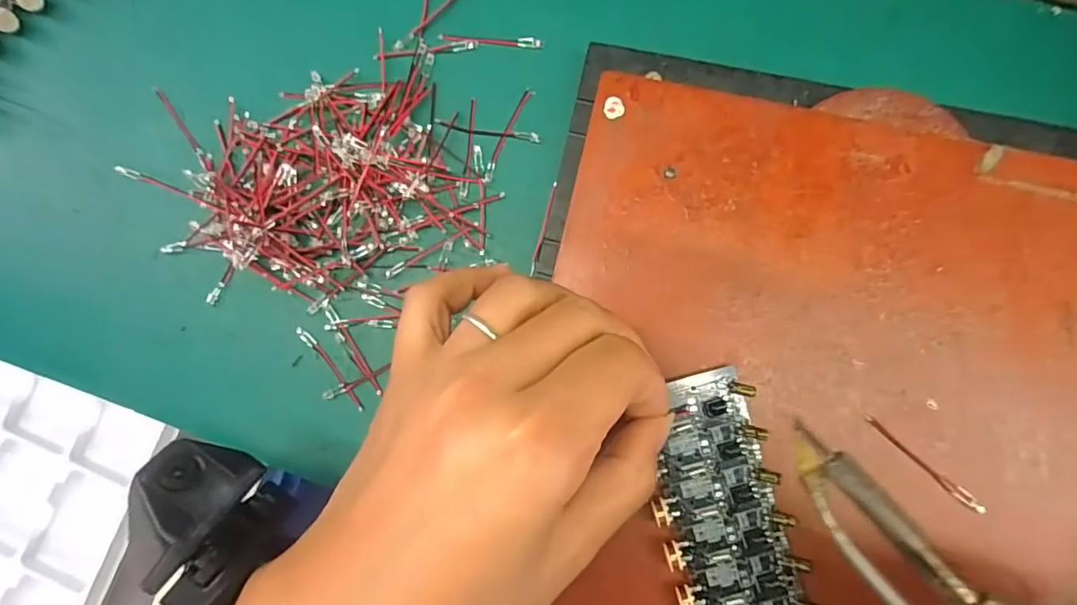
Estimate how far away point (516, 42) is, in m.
0.247
